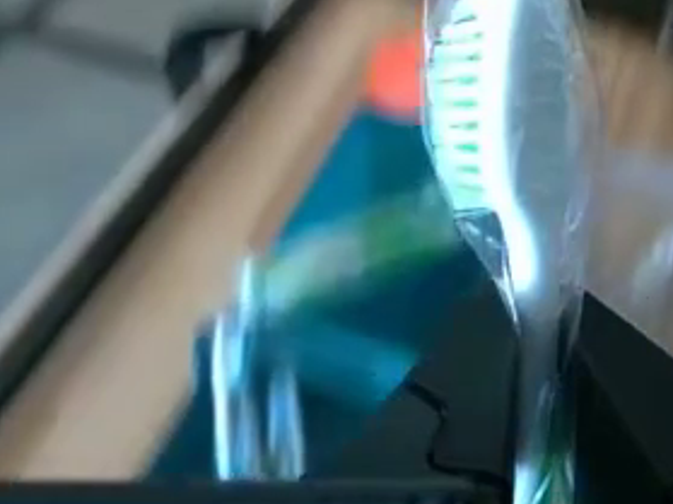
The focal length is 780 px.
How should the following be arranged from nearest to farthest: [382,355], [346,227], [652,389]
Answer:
[652,389] → [382,355] → [346,227]

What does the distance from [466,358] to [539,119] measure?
3.4 cm

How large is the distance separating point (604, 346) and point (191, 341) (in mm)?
453

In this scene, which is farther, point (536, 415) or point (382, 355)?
point (382, 355)

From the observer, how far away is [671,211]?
492 mm

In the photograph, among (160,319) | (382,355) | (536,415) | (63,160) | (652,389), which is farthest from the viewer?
(63,160)

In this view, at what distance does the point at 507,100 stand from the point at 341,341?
34.1cm

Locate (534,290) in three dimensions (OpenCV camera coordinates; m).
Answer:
(0.024, 0.005, 0.093)

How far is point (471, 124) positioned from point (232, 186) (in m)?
0.502

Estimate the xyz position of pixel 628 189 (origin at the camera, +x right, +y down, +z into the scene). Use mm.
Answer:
(196, -42, 500)

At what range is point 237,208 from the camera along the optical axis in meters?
0.579

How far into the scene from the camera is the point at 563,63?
0.323 ft

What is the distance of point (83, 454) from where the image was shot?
48.1 centimetres

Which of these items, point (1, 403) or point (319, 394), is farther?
point (1, 403)

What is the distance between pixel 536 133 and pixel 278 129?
537 mm

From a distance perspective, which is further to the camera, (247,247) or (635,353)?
(247,247)

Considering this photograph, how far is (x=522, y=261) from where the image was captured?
94mm

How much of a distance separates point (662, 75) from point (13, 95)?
1775 mm

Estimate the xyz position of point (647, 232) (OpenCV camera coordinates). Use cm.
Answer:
(21.2, -1.3, 50.7)

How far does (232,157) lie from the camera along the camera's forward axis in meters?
0.610

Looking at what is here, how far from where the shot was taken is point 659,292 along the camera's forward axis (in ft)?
1.551

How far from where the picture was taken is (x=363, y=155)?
547mm

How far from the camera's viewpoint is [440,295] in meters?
0.485
